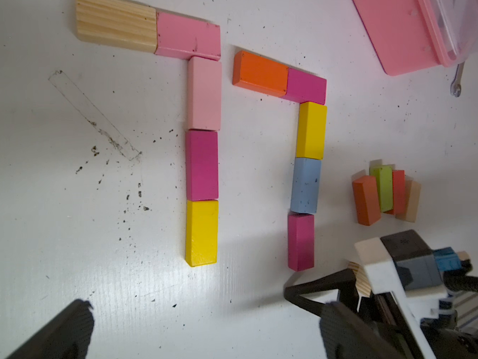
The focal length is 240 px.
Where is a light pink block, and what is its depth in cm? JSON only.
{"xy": [189, 37], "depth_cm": 21.1}
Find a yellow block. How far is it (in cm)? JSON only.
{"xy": [203, 210], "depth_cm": 22.5}
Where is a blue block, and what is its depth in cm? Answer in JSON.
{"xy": [307, 167], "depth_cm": 27.7}
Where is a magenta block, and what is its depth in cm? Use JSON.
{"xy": [300, 221], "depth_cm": 27.8}
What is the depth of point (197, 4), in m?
0.23
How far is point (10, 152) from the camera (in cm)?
17.5
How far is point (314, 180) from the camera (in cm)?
28.1
